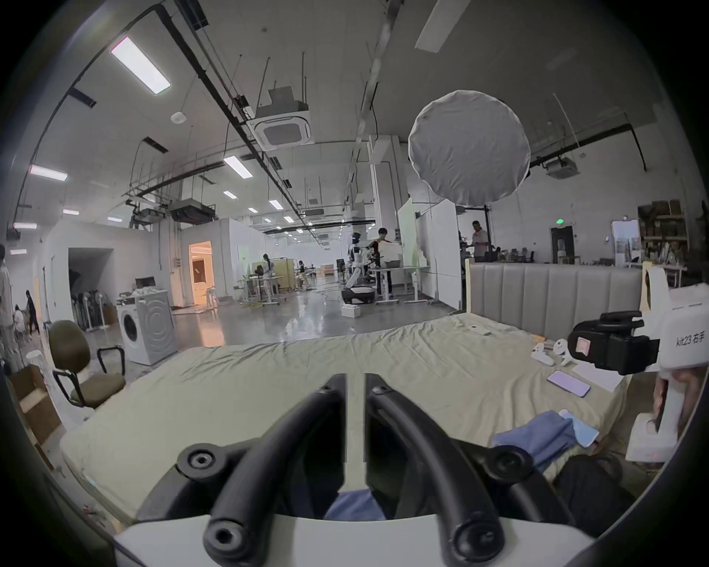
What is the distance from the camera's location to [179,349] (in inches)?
91.56

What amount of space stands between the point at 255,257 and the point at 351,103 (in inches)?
245.27

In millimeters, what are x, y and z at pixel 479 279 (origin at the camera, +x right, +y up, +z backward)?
(817, 30, -1220)

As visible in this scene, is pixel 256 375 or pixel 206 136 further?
pixel 206 136

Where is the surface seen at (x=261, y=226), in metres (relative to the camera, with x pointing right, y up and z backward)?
(-3.598, 2.247, -7.435)

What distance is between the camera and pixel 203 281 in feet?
20.71

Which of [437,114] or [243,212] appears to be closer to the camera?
[437,114]

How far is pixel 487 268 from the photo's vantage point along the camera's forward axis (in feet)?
3.75

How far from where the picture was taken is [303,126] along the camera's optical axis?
9.072 feet

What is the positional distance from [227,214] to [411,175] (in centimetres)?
686.1

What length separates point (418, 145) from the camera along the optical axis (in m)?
1.18

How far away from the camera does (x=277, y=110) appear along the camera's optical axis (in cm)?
238.3

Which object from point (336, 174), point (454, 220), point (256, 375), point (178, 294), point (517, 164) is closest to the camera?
point (256, 375)

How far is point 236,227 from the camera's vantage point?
6713 millimetres

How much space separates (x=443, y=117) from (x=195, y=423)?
186.6 centimetres

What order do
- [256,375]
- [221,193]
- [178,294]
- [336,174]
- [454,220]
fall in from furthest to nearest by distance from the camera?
[336,174], [221,193], [178,294], [454,220], [256,375]

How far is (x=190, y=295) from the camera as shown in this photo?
19.471 ft

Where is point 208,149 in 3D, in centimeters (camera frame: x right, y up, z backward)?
(-441.4, 407.6, -446.3)

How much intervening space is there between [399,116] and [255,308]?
6816mm

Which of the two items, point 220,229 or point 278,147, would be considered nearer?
point 278,147

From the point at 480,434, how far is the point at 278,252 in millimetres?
7981

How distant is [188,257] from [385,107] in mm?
7950

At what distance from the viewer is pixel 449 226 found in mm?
2967
